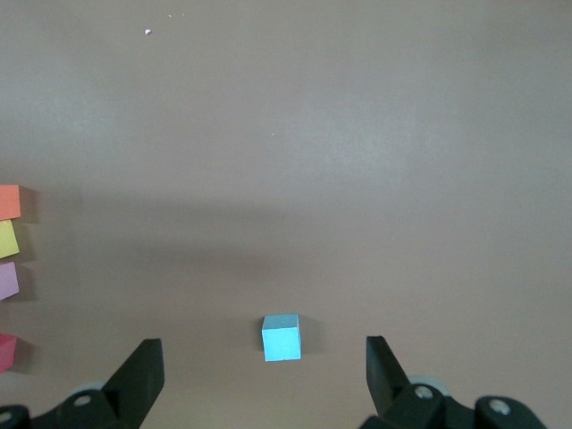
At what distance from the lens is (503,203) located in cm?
59.5

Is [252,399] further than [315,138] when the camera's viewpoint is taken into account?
Yes

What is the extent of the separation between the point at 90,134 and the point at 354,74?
469 mm

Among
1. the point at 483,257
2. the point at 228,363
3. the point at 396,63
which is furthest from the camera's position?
the point at 228,363

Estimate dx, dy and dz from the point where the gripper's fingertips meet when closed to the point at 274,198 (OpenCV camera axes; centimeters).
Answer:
(-1.3, -9.0, 44.5)

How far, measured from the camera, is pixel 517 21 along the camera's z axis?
0.553 meters

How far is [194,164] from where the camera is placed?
605 mm

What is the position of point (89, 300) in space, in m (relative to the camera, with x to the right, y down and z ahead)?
(-0.374, 0.160, 0.647)

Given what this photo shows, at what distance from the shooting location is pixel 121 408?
114 millimetres

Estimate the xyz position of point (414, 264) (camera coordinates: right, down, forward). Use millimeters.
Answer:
(225, 88, 616)

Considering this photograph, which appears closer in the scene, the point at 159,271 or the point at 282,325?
the point at 282,325

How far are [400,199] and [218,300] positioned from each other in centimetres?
37.5

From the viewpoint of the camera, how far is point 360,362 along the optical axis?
644 millimetres

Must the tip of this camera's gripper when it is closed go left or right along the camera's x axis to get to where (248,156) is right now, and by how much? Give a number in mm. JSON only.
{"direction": "left", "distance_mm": 59}

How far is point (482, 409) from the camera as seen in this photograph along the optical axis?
0.096 metres

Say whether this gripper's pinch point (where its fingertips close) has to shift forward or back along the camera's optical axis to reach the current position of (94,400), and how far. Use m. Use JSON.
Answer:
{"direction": "back", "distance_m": 0.061}

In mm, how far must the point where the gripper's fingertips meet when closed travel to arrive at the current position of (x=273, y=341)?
448

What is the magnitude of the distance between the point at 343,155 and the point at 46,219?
550 millimetres

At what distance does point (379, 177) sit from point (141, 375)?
53.0 cm

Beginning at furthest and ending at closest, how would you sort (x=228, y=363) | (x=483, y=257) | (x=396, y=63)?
(x=228, y=363), (x=483, y=257), (x=396, y=63)

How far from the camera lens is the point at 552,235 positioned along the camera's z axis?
59.9 centimetres

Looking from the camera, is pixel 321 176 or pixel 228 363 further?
pixel 228 363

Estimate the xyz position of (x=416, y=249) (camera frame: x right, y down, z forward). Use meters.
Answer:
(0.228, 0.060, 0.611)

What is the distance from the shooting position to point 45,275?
25.35 inches

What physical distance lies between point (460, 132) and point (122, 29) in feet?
1.957

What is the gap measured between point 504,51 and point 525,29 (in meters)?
0.044

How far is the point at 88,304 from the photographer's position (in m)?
0.648
